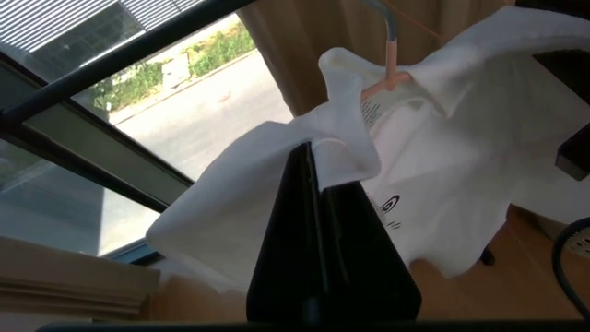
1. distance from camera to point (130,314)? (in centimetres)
Approx. 145.5 cm.
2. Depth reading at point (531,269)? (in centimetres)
Approx. 110.1 cm.
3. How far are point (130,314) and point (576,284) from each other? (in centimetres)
Approx. 184.0 cm.
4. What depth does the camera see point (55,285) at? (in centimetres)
Approx. 109.2 cm.
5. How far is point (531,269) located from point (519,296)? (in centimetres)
Approx. 11.3 cm.
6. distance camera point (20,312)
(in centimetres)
Approx. 103.4 cm.
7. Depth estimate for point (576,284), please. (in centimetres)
Approx. 102.9 cm.
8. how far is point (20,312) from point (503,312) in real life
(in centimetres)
Approx. 168.7 cm.
